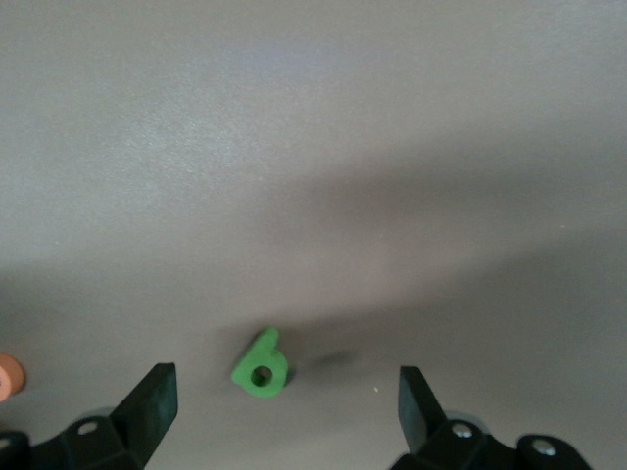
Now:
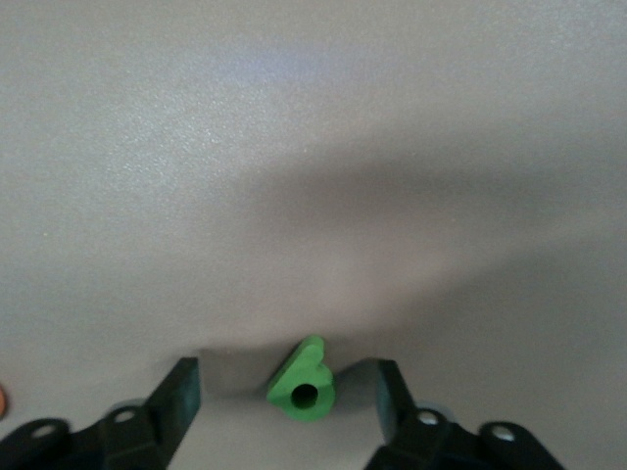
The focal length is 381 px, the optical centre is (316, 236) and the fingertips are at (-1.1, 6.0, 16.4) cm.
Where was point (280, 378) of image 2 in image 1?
[242, 361]
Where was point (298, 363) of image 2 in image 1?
[256, 349]
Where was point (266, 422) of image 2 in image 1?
[231, 398]
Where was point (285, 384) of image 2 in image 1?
[246, 366]
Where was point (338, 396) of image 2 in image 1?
[291, 377]
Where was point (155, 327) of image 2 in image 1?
[144, 318]
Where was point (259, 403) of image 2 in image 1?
[225, 381]
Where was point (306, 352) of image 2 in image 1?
[262, 341]
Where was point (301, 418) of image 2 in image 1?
[260, 394]
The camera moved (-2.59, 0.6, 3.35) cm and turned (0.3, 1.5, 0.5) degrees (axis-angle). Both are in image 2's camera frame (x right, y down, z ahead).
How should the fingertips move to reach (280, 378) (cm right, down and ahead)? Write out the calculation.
Same point in image 1: (242, 361)
Lens distortion: small
With the camera's turn undone = (242, 361) rotated by (-0.3, -1.5, -0.5) degrees = (233, 365)
Shift in x = 233 − 280 = -47 px
Pixels from centre = 233 − 316 = -83 px
Depth = (focal length × move right − pixels from centre × move ahead) ÷ shift = (381 × (-2.59) − (-83) × 3.35) ÷ (-47) = (-986.79 − (-278.05)) ÷ (-47) = -708.74 ÷ (-47) = 15.1 cm
Right of the camera = (x − centre x) × depth ÷ focal length = (280 − 316) × 15.1 ÷ 381 = -1.4 cm
Down from the camera = (y − centre y) × depth ÷ focal length = (378 − 236) × 15.1 ÷ 381 = 5.6 cm
From the fingertips = (right, down, depth) − fingertips = (-1.4, 5.6, 15.1) − (-1.1, 6.0, 16.4) = (-0.3, -0.4, -1.3) cm
Between the fingers? yes
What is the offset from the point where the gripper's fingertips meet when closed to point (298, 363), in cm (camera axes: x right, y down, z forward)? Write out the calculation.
Same point in image 1: (256, 349)
Lens distortion: small
With the camera's turn undone = (256, 349) rotated by (-0.3, -1.5, -0.5) degrees = (247, 352)
Shift in x = 247 − 298 = -51 px
Pixels from centre = 247 − 316 = -69 px
Depth = (focal length × move right − pixels from centre × move ahead) ÷ shift = (381 × (-2.59) − (-69) × 3.35) ÷ (-51) = (-986.79 − (-231.15)) ÷ (-51) = -755.64 ÷ (-51) = 14.8 cm
Right of the camera = (x − centre x) × depth ÷ focal length = (298 − 316) × 14.8 ÷ 381 = -0.7 cm
Down from the camera = (y − centre y) × depth ÷ focal length = (363 − 236) × 14.8 ÷ 381 = 4.9 cm
From the fingertips = (right, down, depth) − fingertips = (-0.7, 4.9, 14.8) − (-1.1, 6.0, 16.4) = (0.4, -1.1, -1.6) cm
Between the fingers? maybe
